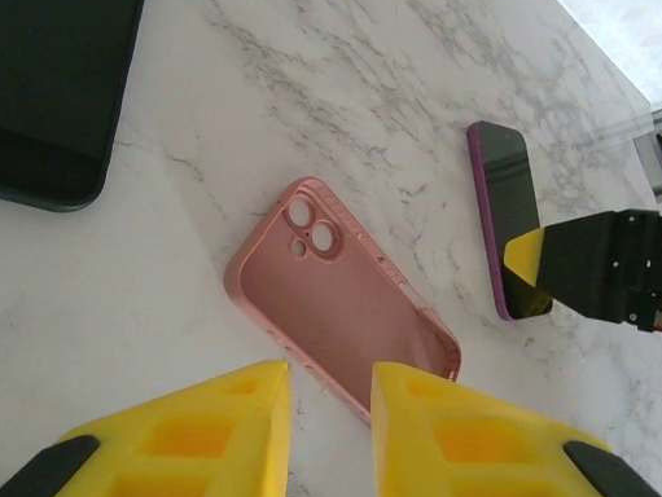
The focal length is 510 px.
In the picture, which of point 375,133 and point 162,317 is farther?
point 375,133

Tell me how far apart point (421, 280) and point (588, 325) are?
234 millimetres

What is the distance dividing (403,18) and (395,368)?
31.5 centimetres

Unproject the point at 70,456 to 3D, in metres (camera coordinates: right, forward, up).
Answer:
(-0.031, 0.061, -0.025)

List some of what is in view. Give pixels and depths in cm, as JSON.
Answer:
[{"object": "pink phone case", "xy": [341, 312], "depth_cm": 25.5}, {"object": "marble table", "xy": [303, 79], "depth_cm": 26.9}]

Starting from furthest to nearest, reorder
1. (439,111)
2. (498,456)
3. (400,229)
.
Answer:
1. (439,111)
2. (400,229)
3. (498,456)

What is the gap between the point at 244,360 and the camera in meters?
0.215

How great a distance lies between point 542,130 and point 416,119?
0.193 meters

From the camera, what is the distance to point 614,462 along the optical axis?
0.061m

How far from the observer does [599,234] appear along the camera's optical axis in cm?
27.4

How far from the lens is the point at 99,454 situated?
0.203 ft

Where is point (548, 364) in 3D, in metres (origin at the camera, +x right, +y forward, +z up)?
(0.166, 0.390, -0.088)

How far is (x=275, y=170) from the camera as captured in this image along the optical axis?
0.803 ft

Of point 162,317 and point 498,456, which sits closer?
point 498,456

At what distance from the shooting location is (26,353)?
0.162 metres

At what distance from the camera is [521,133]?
407 mm

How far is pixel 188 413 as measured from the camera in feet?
0.235

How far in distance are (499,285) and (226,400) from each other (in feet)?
1.005
